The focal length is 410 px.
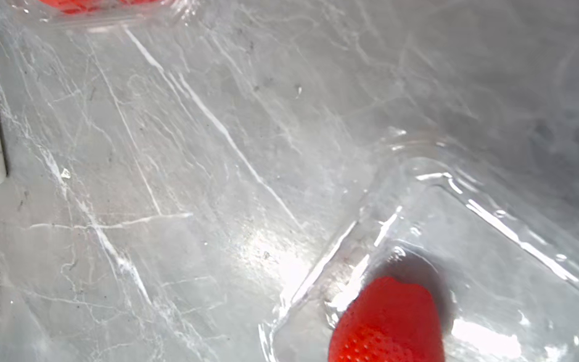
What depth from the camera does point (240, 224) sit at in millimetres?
189

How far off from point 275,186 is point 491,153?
0.083 m

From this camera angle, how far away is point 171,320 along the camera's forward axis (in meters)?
0.223

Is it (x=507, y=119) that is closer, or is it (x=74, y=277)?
(x=507, y=119)

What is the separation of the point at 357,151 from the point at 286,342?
0.300 ft

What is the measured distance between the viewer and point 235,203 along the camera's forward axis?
0.618 ft

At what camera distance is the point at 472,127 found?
14.1cm

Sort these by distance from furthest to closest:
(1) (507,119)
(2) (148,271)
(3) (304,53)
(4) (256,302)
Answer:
(2) (148,271)
(4) (256,302)
(3) (304,53)
(1) (507,119)

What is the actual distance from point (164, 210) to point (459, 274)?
13.9 centimetres

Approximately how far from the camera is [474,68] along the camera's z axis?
13.8cm

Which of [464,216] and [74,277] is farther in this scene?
[74,277]

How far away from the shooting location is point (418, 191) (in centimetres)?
15.2

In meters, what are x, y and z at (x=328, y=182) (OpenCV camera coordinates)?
(0.015, 0.001, 0.167)

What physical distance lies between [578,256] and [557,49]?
0.198 feet

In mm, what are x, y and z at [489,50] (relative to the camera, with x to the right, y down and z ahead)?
(63, -38, 135)

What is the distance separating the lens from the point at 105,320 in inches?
9.75

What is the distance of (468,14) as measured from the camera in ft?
0.446

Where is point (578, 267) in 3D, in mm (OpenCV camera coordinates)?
(93, 26, 135)

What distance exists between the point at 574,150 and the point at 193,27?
14.8 cm

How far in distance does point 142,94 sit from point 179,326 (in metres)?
0.115

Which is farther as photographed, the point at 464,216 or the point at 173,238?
the point at 173,238

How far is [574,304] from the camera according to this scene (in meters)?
0.137

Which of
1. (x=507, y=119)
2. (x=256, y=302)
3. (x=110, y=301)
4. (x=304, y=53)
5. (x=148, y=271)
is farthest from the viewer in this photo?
(x=110, y=301)
